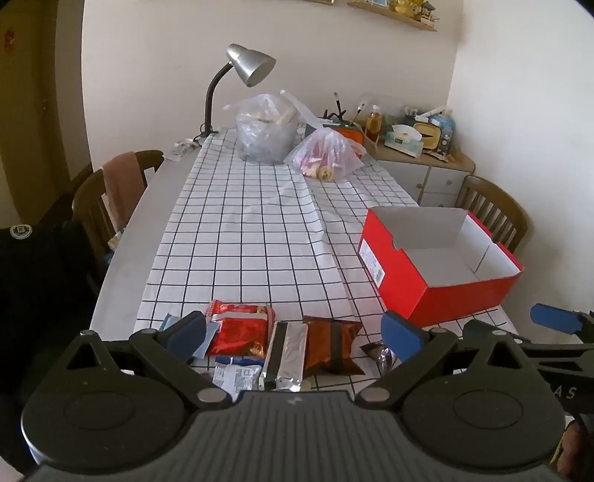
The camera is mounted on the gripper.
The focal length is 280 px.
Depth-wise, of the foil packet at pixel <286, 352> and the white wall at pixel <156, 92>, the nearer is the foil packet.
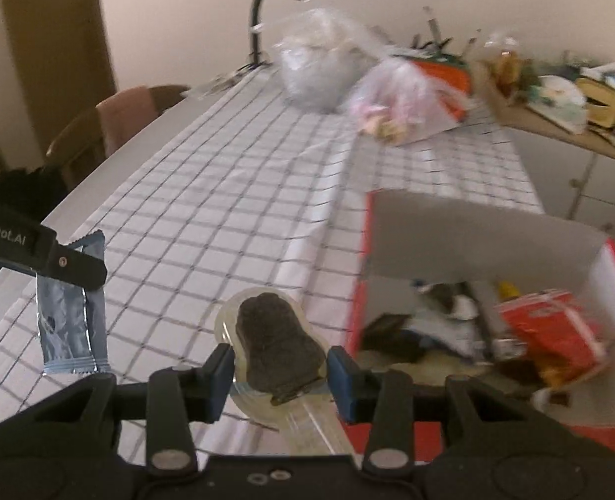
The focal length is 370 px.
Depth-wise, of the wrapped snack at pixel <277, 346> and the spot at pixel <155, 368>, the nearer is the wrapped snack at pixel <277, 346>.
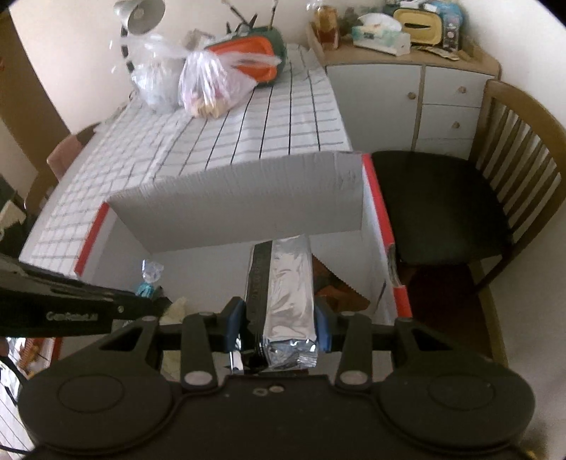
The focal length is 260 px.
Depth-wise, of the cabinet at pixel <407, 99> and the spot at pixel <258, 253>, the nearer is the spot at pixel <258, 253>.
